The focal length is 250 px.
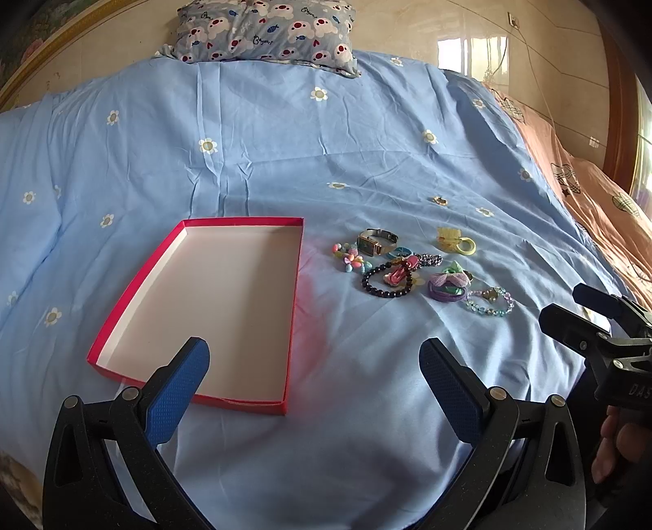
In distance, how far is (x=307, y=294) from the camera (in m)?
0.28

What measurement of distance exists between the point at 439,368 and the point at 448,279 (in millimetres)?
206

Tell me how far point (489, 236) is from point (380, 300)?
0.27m

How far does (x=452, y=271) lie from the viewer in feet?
0.92

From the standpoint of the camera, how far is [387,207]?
44.5 centimetres

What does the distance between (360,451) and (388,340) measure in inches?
4.20

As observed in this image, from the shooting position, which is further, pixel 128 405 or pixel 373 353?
pixel 373 353

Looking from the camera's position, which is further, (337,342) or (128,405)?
(337,342)

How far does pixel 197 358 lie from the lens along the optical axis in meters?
0.09

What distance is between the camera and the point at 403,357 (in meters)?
0.20

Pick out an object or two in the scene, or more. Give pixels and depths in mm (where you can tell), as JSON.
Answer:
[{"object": "patterned pillow", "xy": [265, 30]}, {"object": "purple hair tie", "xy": [446, 287]}, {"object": "black bead bracelet", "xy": [385, 281]}, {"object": "clear bead bracelet", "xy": [489, 301]}, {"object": "watch", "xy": [376, 242], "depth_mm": 337}, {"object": "pink blanket", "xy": [602, 212]}]

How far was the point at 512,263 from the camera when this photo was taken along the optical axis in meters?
0.30

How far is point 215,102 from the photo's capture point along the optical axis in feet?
1.64

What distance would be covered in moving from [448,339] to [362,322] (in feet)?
0.29

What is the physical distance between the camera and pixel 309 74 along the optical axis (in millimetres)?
538

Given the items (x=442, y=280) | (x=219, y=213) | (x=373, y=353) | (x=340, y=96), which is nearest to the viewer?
(x=373, y=353)

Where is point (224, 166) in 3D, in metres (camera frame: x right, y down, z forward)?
(-0.211, -0.241, 0.534)

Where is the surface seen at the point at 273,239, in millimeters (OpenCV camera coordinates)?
(-62, -44, 380)
